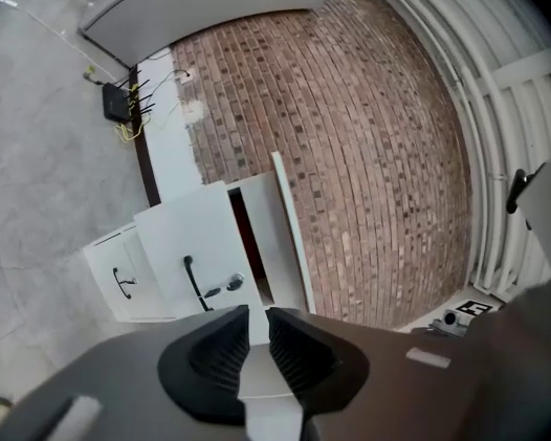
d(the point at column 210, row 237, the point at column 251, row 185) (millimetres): 157
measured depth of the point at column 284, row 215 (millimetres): 340
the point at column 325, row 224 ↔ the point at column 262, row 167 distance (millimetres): 494
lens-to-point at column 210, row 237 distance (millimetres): 220
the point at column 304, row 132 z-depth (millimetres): 851
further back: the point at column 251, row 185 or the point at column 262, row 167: point at column 262, row 167
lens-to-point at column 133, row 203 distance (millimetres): 683
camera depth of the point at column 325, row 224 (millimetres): 928
